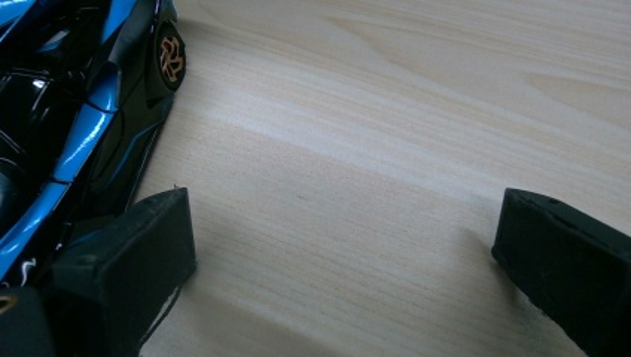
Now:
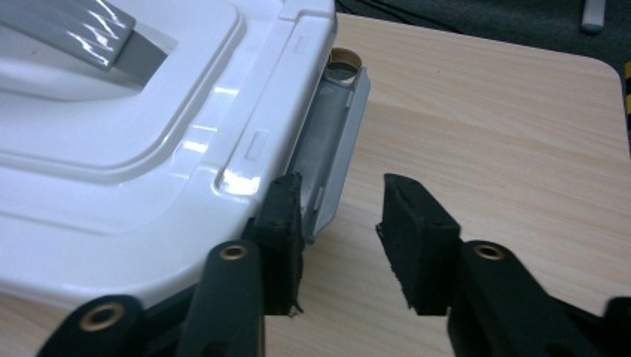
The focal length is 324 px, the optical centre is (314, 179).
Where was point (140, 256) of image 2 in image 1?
out of view
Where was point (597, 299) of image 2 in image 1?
out of view
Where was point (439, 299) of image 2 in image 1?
on the gripper
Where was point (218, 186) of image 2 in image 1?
out of view
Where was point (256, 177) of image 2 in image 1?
out of view
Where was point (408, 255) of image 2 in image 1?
on the gripper
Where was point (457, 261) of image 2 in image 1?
on the gripper
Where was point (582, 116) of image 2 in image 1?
out of view
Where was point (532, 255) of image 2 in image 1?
out of view
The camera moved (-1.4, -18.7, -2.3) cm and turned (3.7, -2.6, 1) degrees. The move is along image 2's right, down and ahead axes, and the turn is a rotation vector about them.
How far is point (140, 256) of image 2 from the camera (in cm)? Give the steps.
Match in image 1: out of view, so can't triangulate
Depth by eye ~ 8.4 cm
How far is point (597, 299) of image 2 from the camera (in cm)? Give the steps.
Match in image 1: out of view, so can't triangulate
Depth by eye ~ 19.5 cm
